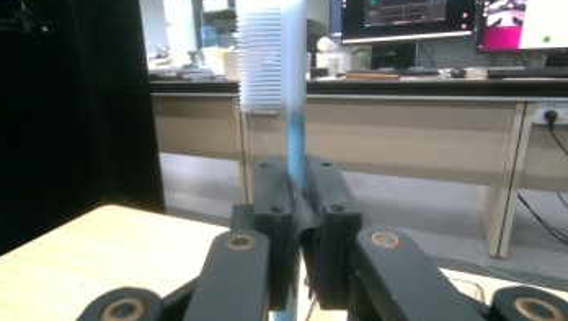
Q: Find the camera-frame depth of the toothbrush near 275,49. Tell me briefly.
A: 0.3 feet, roughly.
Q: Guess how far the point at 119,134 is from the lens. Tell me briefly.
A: I'd estimate 4.9 feet.
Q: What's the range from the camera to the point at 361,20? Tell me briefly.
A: Somewhere near 5.9 feet.
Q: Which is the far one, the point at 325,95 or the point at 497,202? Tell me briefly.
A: It's the point at 497,202.
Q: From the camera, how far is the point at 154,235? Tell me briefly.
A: Its depth is about 1.9 feet.
